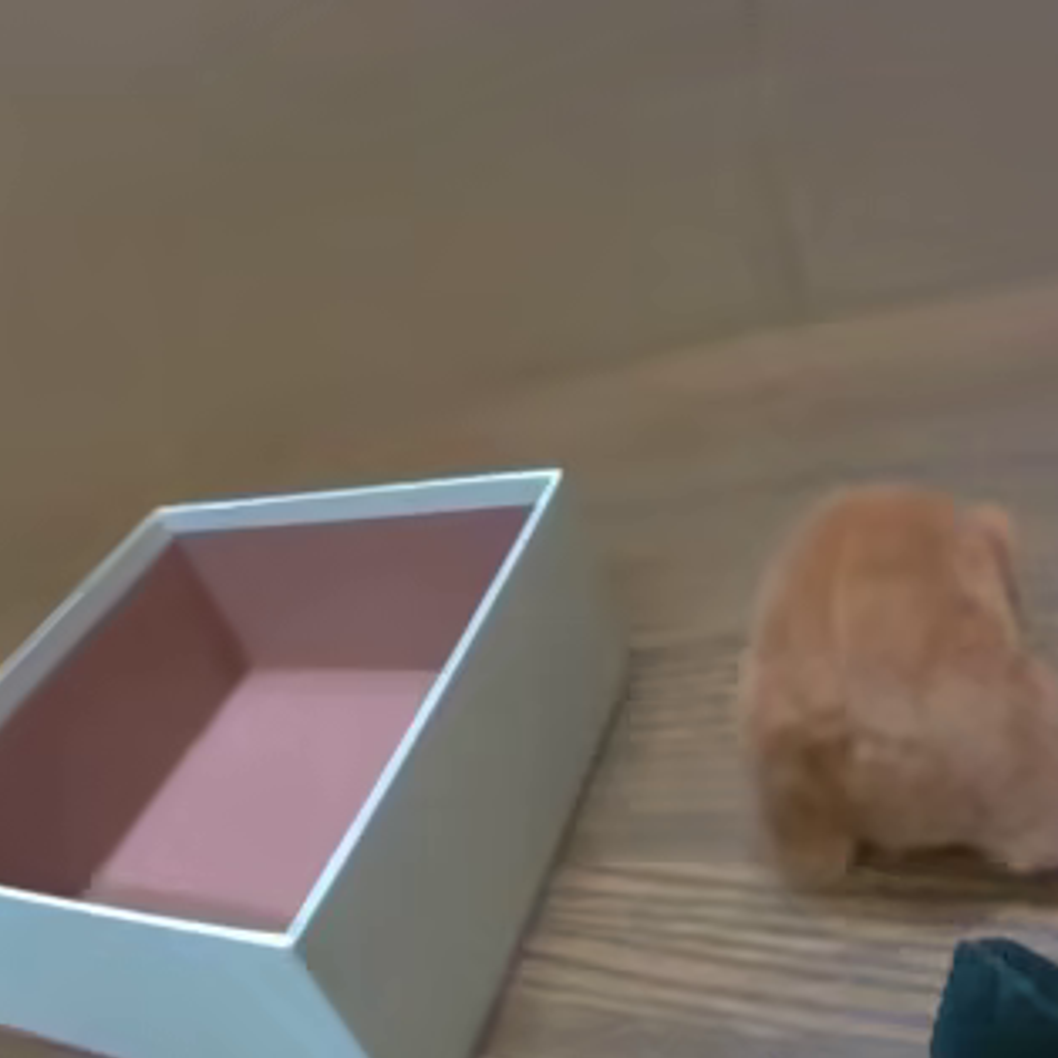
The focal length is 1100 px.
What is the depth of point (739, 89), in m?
0.54
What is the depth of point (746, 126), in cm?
54.9
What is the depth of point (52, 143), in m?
0.70
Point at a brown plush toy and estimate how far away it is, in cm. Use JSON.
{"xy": [897, 692], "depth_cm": 26.9}
